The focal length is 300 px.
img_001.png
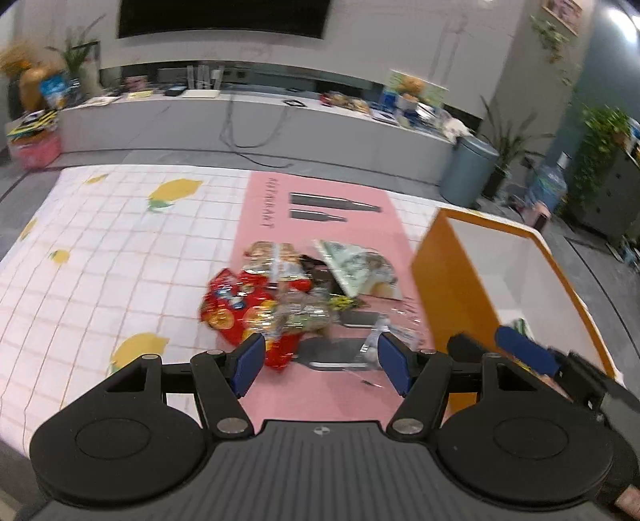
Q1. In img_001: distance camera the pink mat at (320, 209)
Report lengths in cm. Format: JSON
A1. {"value_cm": 51.5}

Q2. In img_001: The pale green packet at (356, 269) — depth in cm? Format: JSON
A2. {"value_cm": 36.0}

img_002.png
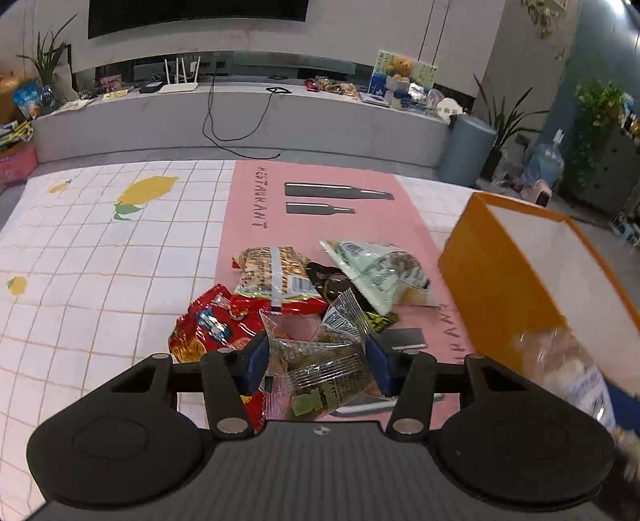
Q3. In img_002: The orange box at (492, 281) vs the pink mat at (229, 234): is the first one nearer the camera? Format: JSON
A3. {"value": true}

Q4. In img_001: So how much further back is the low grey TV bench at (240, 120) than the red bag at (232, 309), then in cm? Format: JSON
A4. {"value_cm": 104.9}

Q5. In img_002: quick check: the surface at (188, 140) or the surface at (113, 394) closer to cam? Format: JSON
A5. {"value": "surface at (113, 394)"}

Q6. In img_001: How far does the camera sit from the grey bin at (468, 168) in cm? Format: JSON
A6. {"value_cm": 141.2}

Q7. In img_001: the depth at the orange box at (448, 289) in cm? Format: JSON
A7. {"value_cm": 34.0}

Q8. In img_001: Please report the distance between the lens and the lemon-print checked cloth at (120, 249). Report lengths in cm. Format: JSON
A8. {"value_cm": 35.8}

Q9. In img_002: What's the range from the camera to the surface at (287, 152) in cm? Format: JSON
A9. {"value_cm": 142.3}

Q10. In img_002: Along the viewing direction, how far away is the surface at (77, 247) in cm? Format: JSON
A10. {"value_cm": 28.3}

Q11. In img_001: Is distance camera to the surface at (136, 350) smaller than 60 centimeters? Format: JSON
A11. {"value": true}

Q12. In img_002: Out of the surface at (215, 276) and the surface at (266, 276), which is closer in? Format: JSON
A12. {"value": "surface at (266, 276)"}

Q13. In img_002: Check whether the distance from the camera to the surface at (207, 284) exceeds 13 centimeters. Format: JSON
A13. {"value": true}

